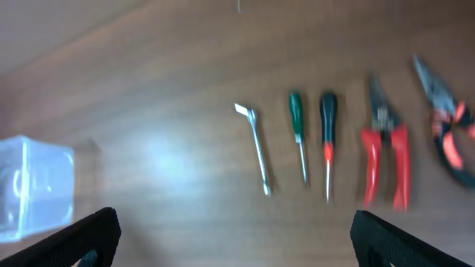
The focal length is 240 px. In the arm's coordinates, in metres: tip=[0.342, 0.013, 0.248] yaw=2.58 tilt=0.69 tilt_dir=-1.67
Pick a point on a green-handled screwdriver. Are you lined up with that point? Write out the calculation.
Green-handled screwdriver: pixel (294, 99)
Where the gripper would land, going straight down: (300, 190)
Gap right in the picture: about -0.002 m
Gap up in the picture: about 0.126 m
Picture right, in the arm's axes = (cos(yaw), sin(yaw)) = (cos(2.58), sin(2.58)) = (-0.846, 0.533)
Picture up, in the arm's axes = (-sin(yaw), cos(yaw)) = (-0.533, -0.846)
Move = gap right * picture right + gap up * picture up = -0.002 * (-0.846, 0.533) + 0.126 * (-0.533, -0.846) = (-0.065, -0.108) m
Target = tip + move = (0.342, 0.013) + (-0.065, -0.108) = (0.277, -0.095) m
Distance to move = sqrt((-0.065)^2 + (-0.108)^2) = 0.126 m
Lined up (within 0.02 m)? 0.126 >= 0.02, so no
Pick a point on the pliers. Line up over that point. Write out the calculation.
Pliers: pixel (387, 133)
Where the gripper would land, going straight down: (300, 190)
Gap right in the picture: about 0.109 m
Gap up in the picture: about 0.072 m
Picture right, in the arm's axes = (cos(yaw), sin(yaw)) = (cos(2.58), sin(2.58)) = (-0.846, 0.533)
Picture up, in the arm's axes = (-sin(yaw), cos(yaw)) = (-0.533, -0.846)
Move = gap right * picture right + gap up * picture up = 0.109 * (-0.846, 0.533) + 0.072 * (-0.533, -0.846) = (-0.131, -0.003) m
Target = tip + move = (0.342, 0.013) + (-0.131, -0.003) = (0.211, 0.010) m
Distance to move = sqrt((-0.131)^2 + (-0.003)^2) = 0.131 m
Lined up to begin with (within 0.02 m)? 0.131 >= 0.02, so no
